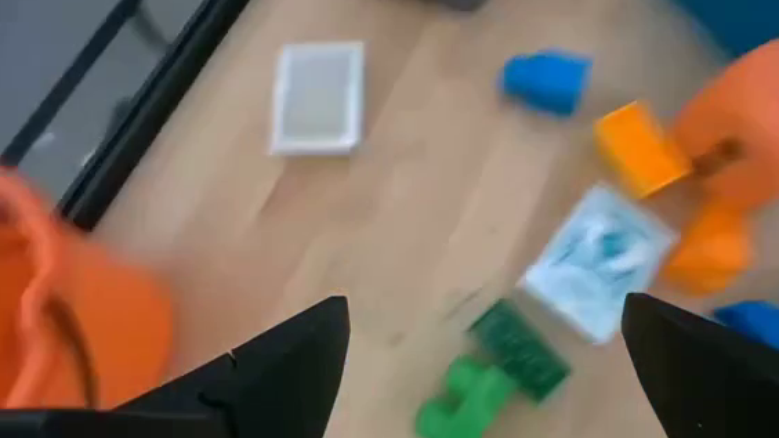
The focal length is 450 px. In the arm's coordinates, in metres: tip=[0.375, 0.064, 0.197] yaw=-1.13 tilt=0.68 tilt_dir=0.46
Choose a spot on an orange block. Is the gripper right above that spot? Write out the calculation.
Orange block: pixel (648, 159)
Going straight down, the gripper lands at: (463, 354)
Error right in the image ≈ 0.132 m
Error up in the image ≈ 0.130 m
Image right, in the arm's axes = (cos(yaw), sin(yaw)) = (cos(-1.13), sin(-1.13)) = (0.427, -0.904)
Image up, in the arm's axes = (-sin(yaw), cos(yaw)) = (0.904, 0.427)
Move = error right × image right + error up × image up = 0.132 × (0.427, -0.904) + 0.130 × (0.904, 0.427) = (0.174, -0.064) m
Goal = tip + move = (0.375, 0.064) + (0.174, -0.064) = (0.549, 0.000) m
Length of the move = √(0.174² + (-0.064)²) = 0.185 m
Lined up (within 0.02 m)? 0.185 ≥ 0.02, so no
